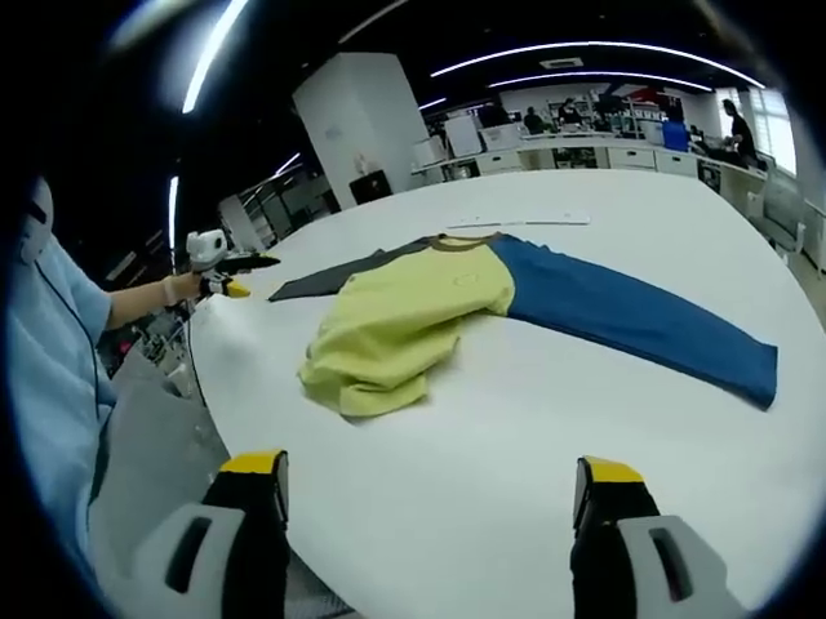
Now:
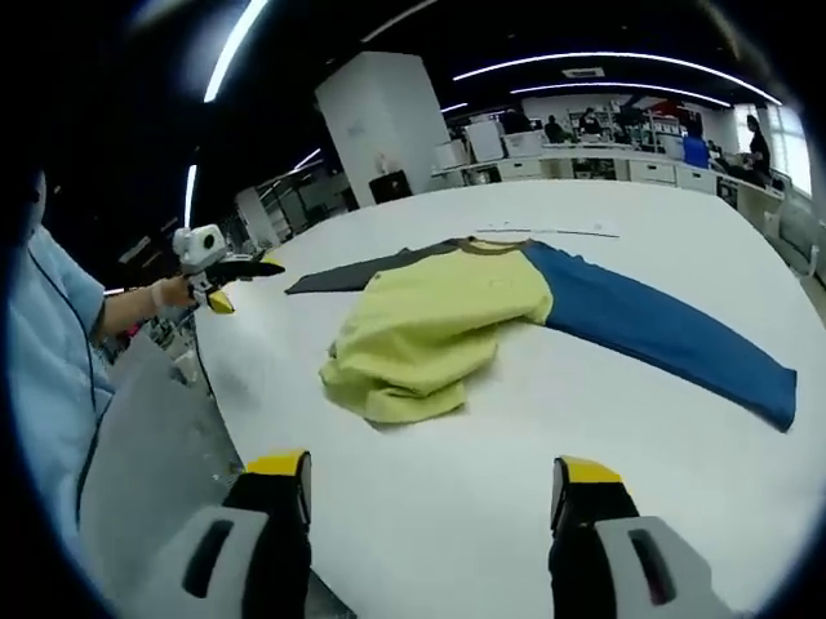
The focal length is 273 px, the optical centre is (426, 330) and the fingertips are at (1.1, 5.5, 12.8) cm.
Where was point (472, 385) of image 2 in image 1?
[434, 377]
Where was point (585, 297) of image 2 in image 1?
[548, 286]
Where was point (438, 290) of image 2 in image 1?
[406, 289]
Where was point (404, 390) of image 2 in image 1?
[371, 385]
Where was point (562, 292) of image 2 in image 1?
[524, 282]
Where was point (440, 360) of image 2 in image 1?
[403, 355]
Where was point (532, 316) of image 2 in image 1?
[493, 308]
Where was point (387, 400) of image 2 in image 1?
[356, 395]
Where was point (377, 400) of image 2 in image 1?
[347, 395]
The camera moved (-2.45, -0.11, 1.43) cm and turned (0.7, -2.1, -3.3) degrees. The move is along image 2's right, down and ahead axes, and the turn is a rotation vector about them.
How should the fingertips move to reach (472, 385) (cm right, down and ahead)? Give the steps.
In image 1: (434, 377)
Lens distortion: small
With the camera's turn undone = (434, 377) rotated by (-0.7, 2.1, 3.3) degrees = (441, 381)
Parallax in x = 441 - 472 = -31 px
Pixels from centre = 441 - 426 = 15 px
Depth = (focal length * move right - pixels from centre * move ahead) / parallax = (273 * (-2.45) - 15 * 1.43) / (-31) = (-668.85 - 21.45) / (-31) = -690.3 / (-31) = 22.3 cm
Right of the camera = (x - centre x) * depth / focal length = (472 - 426) * 22.3 / 273 = 3.8 cm
Down from the camera = (y - centre y) * depth / focal length = (385 - 330) * 22.3 / 273 = 4.5 cm
From the fingertips = (right, down, depth) - fingertips = (3.8, 4.5, 22.3) - (1.1, 5.5, 12.8) = (2.7, -1.0, 9.5) cm
Between the fingers? no
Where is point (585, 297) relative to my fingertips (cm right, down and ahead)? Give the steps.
In image 1: (548, 286)
Lens distortion: too large to triangulate
Estimated depth ~ 26.5 cm
Right of the camera ~ 17.6 cm
Down from the camera ~ -3.7 cm
From the fingertips = (right, down, depth) - fingertips = (17.6, -3.7, 26.5) - (1.1, 5.5, 12.8) = (16.5, -9.2, 13.7) cm
Between the fingers? no
